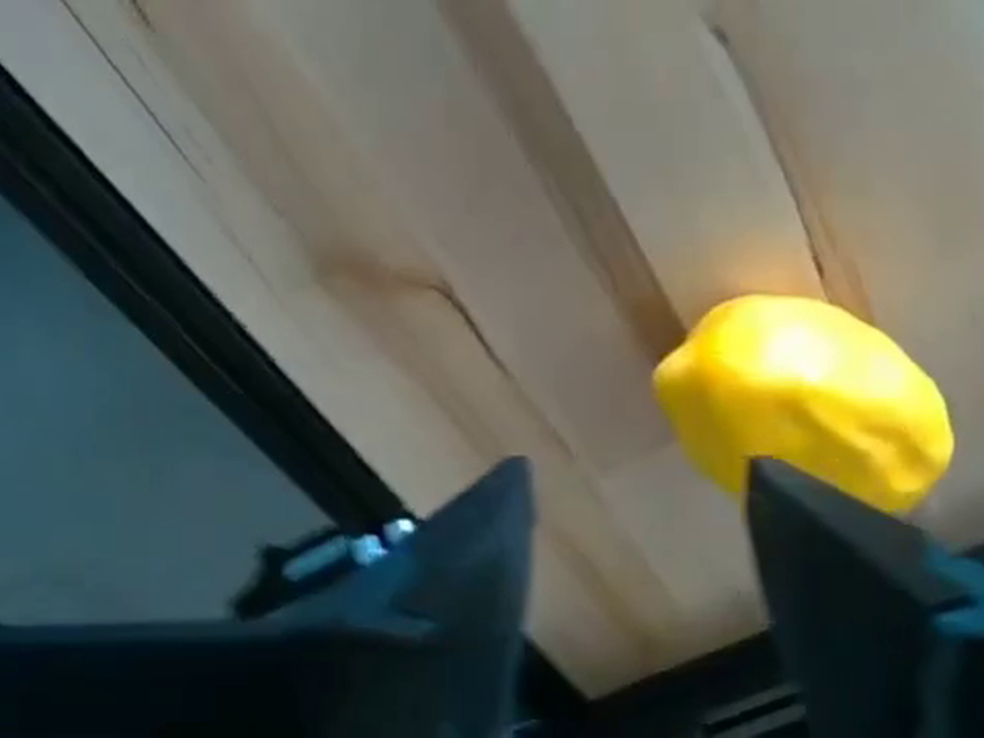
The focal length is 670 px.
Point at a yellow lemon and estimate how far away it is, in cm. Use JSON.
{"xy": [804, 402], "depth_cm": 14.1}
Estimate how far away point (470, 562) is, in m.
0.07
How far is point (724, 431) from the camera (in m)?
0.15
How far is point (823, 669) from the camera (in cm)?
8.1
